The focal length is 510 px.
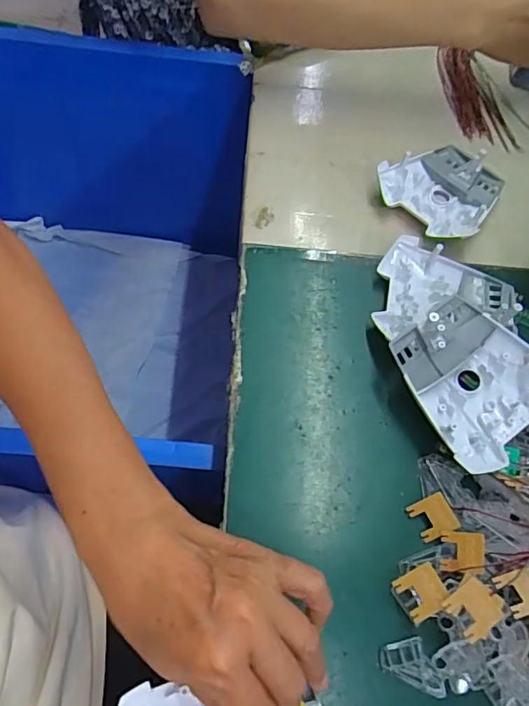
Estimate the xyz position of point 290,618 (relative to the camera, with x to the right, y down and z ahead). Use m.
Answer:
(0.013, 0.132, 0.253)

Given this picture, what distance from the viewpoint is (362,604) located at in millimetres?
317

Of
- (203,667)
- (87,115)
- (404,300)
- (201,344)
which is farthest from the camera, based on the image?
(201,344)

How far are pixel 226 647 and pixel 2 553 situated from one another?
0.218 m

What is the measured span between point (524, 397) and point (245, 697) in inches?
10.33

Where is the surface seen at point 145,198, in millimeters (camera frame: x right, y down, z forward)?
(-191, -249, 821)

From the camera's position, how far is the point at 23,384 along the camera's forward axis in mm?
277

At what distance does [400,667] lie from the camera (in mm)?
299

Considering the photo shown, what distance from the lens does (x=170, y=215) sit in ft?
2.769

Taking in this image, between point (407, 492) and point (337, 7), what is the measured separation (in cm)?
39.6

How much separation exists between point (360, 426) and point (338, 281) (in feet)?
0.414

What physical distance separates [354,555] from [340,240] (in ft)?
0.843

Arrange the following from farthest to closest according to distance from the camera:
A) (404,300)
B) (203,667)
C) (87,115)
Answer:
(87,115) → (404,300) → (203,667)

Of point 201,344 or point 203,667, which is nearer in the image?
point 203,667

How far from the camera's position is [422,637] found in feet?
1.000

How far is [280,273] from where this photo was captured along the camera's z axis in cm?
42.5

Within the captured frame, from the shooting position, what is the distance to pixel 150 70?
0.601m

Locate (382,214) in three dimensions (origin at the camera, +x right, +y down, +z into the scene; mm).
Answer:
(107, -125, 461)

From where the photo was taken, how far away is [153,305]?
0.834m

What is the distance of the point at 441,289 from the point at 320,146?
19.2cm

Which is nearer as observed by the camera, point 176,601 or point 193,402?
point 176,601

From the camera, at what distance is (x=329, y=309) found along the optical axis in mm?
412
